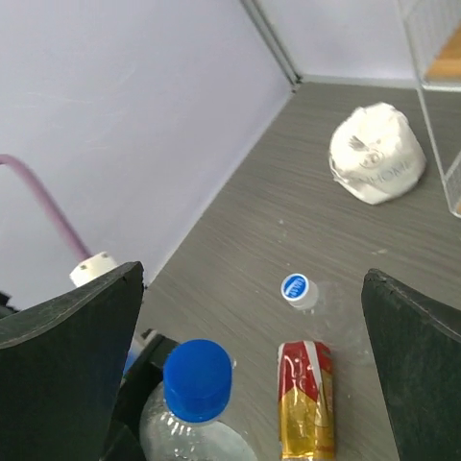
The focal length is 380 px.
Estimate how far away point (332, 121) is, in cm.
78.5
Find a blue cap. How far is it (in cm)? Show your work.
Location: (199, 365)
Opposite edges: (197, 339), (197, 422)
Size in pixels = 422 - 339 = 83 px
Actual size ~ 3.4 cm
Depth = focal length * actual size / size in pixels = 380 * 3.4 / 83 = 15.6 cm
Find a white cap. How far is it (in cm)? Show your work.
Location: (299, 290)
Opposite edges: (284, 279), (314, 303)
Size in pixels = sqrt((314 - 284)**2 + (303 - 279)**2) = 38 px
Actual size ~ 3.7 cm
Depth = focal length * actual size / size in pixels = 380 * 3.7 / 38 = 37.0 cm
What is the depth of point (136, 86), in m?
0.749
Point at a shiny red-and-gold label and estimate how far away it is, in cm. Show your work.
Location: (305, 360)
Opposite edges: (278, 401), (332, 399)
Size in pixels = sqrt((332 - 278)**2 + (401 - 399)**2) = 54 px
Actual size ~ 6.7 cm
Depth = focal length * actual size / size in pixels = 380 * 6.7 / 54 = 47.1 cm
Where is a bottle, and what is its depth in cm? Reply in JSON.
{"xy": [335, 319], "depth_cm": 55.6}
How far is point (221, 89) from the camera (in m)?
0.867
